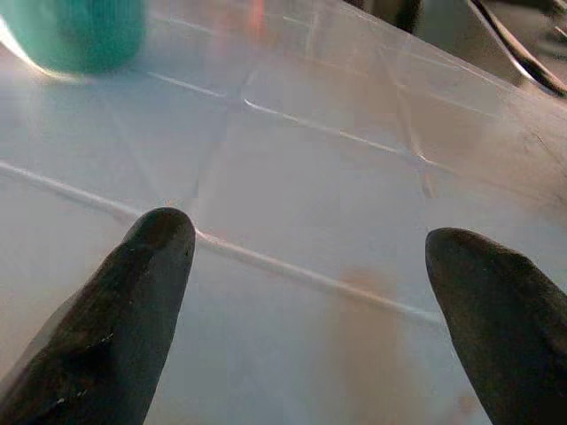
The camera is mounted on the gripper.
### Depth of the surface at [518, 338] from the viewer?
Options: 0.030 m | 0.138 m | 0.295 m | 0.064 m
0.064 m

### Pick the nearer of the surface at [51, 172] and the surface at [232, 162].
Options: the surface at [232, 162] | the surface at [51, 172]
the surface at [51, 172]

### How far off is the surface at [25, 149] from the surface at [518, 338]?
Options: 0.179 m | 0.096 m
0.179 m

### From this vantage point, how far off is the surface at [188, 229]?
Options: 0.046 m | 0.096 m | 0.022 m | 0.010 m
0.096 m

### For this photo, is the surface at [323, 244] or the surface at [266, 336] closer to the camera?
Options: the surface at [323, 244] | the surface at [266, 336]
the surface at [266, 336]

### Guess how far the surface at [25, 149] is from the lens.
Options: 0.036 m | 0.148 m | 0.073 m | 0.017 m
0.148 m

